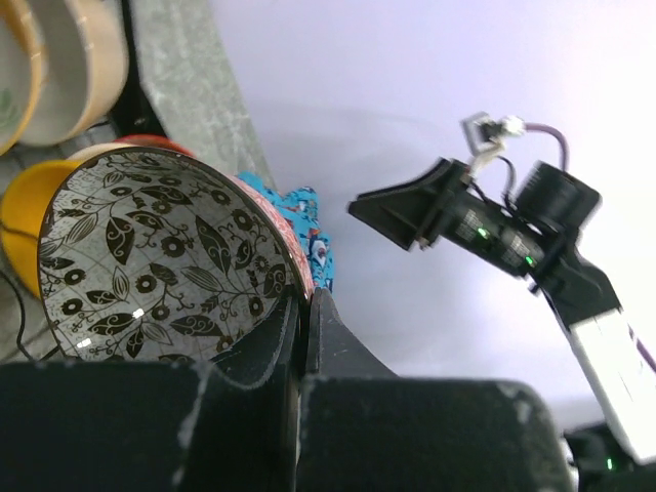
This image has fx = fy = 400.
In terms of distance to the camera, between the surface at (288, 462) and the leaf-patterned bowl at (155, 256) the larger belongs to the leaf-patterned bowl at (155, 256).
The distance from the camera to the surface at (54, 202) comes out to 155 mm.
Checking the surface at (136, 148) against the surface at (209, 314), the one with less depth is the surface at (136, 148).
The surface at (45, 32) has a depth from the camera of 218 mm.
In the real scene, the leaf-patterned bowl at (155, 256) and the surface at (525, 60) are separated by 668 mm, point to point.
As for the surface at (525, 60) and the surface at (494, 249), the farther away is the surface at (525, 60).
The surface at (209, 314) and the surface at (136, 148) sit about 77 mm from each other.
